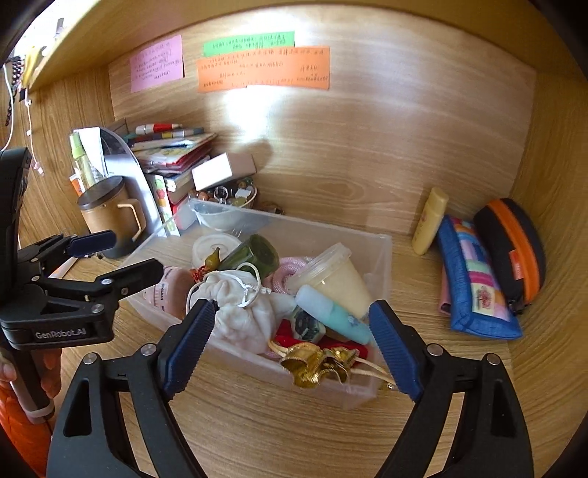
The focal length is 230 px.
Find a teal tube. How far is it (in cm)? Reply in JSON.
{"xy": [334, 316], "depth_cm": 16.6}
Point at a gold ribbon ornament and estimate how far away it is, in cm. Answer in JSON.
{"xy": [319, 364], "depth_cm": 11.3}
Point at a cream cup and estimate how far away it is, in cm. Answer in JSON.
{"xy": [331, 275], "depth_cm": 18.4}
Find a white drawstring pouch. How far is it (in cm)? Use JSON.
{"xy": [243, 313], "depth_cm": 14.0}
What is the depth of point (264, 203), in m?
0.385
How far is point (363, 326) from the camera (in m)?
0.170
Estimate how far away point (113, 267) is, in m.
0.283
